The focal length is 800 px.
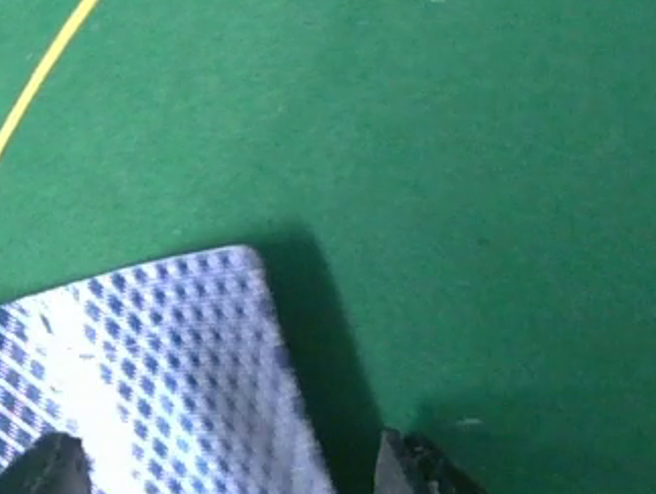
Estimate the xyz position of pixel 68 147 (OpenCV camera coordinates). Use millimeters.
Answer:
(-36, -14, 105)

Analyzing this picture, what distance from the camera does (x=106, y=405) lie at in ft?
0.36

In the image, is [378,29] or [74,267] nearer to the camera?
[378,29]

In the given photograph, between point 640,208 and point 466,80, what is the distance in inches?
0.85

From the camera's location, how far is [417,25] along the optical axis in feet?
0.28

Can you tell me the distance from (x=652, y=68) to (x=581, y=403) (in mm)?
37

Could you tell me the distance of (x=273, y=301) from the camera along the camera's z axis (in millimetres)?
100

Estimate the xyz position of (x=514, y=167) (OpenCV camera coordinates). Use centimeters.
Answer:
(2.0, -0.9, 8.7)

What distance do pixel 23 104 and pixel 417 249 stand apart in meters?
0.06

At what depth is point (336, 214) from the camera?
3.74 inches

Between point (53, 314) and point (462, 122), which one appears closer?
point (462, 122)

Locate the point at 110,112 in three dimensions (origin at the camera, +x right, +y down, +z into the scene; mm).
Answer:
(-29, -18, 101)

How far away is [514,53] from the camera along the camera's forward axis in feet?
0.27

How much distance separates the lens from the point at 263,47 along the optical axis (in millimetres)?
92

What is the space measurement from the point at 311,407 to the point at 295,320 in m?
0.01

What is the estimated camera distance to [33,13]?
0.10 metres

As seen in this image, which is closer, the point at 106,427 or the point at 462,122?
the point at 462,122

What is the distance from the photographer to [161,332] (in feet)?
0.34

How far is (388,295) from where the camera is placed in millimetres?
96

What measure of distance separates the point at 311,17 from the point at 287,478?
2.26 inches
